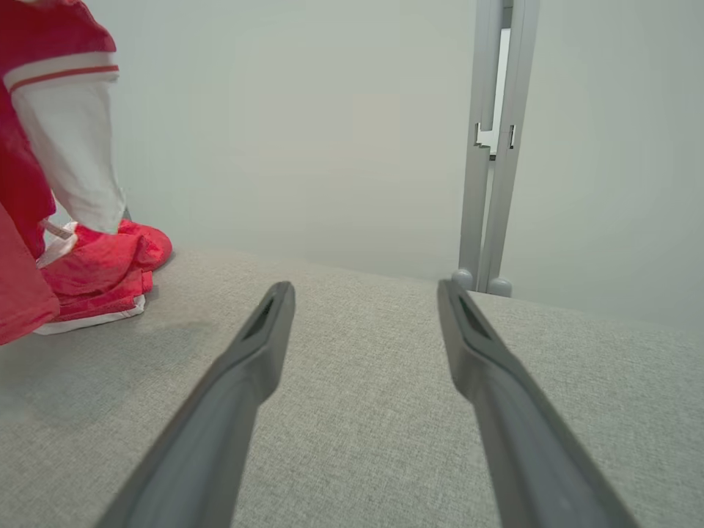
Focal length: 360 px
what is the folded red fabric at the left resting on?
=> the grey textured surface
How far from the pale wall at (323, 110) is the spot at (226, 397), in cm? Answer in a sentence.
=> Measured in 3D, the distance from the spot at (226, 397) to the pale wall at (323, 110) is 68.5 centimetres.
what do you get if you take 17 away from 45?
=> 45 minus 17 is 28.
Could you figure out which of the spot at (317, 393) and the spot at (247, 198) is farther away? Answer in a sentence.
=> Given the spot at (317, 393) and the spot at (247, 198), the farther one from the lens is the spot at (247, 198).
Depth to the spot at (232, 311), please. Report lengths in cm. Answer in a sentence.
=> The camera is separated from the spot at (232, 311) by 36.6 centimetres.
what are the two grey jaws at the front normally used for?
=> gripping and picking things up
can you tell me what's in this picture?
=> two grey gripper fingers reach over a grey textured surface, with red and white fabric on the left and pale panels with metal posts behind.
